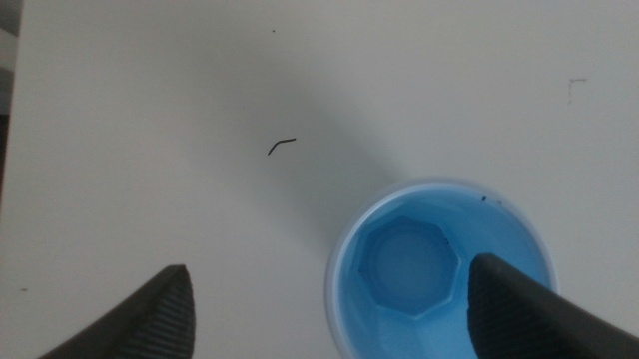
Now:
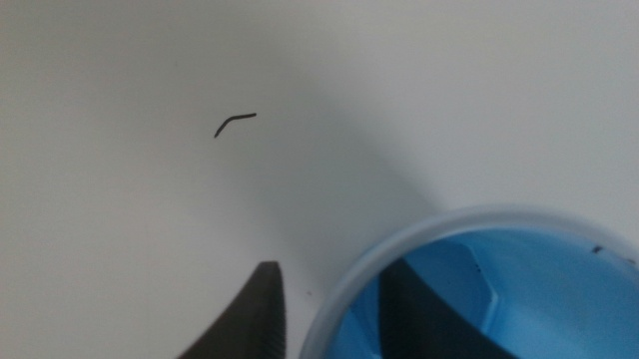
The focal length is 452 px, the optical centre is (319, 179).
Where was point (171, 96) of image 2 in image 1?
[239, 128]
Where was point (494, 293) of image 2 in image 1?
[459, 258]
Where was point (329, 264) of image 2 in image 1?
[346, 238]
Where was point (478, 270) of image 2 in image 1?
[446, 240]
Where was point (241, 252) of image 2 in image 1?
[286, 231]
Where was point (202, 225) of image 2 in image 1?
[260, 213]
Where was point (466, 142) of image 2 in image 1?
[437, 155]
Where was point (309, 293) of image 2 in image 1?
[332, 258]
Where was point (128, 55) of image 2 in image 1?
[211, 102]
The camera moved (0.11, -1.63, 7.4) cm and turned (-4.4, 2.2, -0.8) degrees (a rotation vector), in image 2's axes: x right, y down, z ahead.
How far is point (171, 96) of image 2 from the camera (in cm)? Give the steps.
Same point in image 1: (239, 128)
Lens distortion: small
Without the rotation = (239, 128) rotated by (4.4, -2.2, 0.8) degrees = (221, 91)
Shift in x = 221 - 171 = 50 px
Pixels from centre = 221 - 319 = -98 px
Depth = (focal length * move right - pixels from centre * move ahead) / shift = (452 * 0.11 - (-98) * 7.4) / 50 = (49.72 - (-725.2)) / 50 = 774.92 / 50 = 15.5 cm
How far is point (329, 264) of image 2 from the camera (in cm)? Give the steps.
Same point in image 1: (346, 238)
Lens distortion: small
Without the rotation = (346, 238) rotated by (4.4, -2.2, 0.8) degrees = (328, 203)
Shift in y = 203 - 264 = -61 px
Pixels from centre = 203 - 179 = 24 px
Depth = (focal length * move down - pixels from centre * move ahead) / shift = (452 * (-1.63) - 24 * 7.4) / (-61) = (-736.76 - 177.6) / (-61) = -914.36 / (-61) = 15.0 cm
